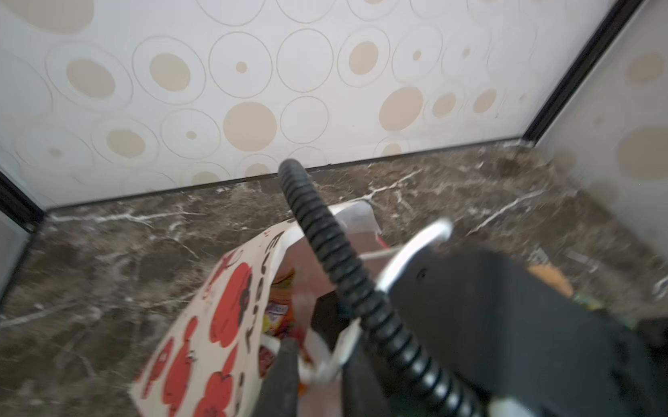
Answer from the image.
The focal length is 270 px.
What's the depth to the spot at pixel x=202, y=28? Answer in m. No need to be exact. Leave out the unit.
0.39
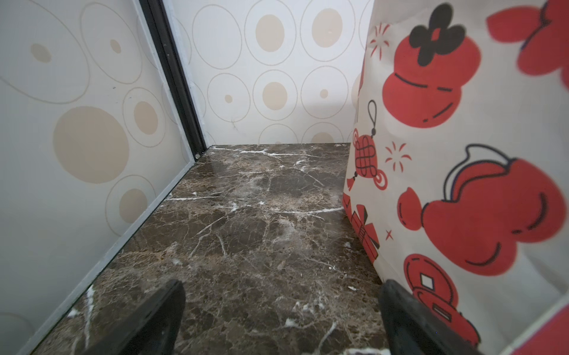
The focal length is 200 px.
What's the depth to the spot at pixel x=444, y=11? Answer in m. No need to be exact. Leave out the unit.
0.10
